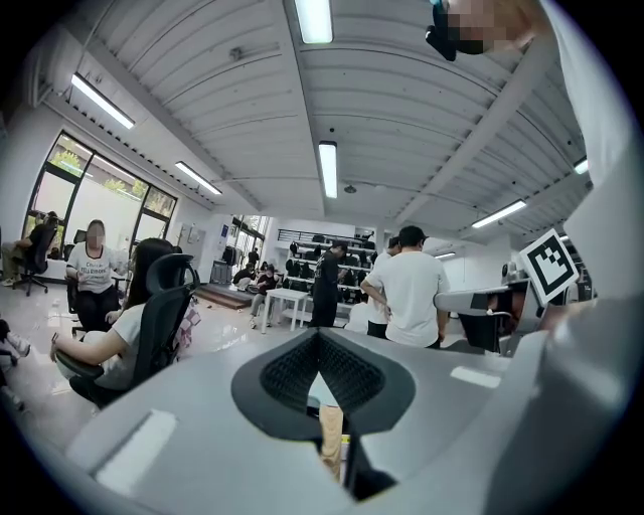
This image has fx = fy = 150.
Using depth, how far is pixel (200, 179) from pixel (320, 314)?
About 311 centimeters apart.
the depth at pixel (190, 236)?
Pixel (190, 236) sits about 334 centimeters away.
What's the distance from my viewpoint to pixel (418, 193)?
About 242 centimeters from the camera.
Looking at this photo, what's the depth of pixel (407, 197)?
Pixel (407, 197) sits about 281 centimeters away.
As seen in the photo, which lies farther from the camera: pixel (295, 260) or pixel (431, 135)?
Pixel (295, 260) is further.
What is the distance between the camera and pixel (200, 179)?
It's roughly 220 centimeters from the lens.
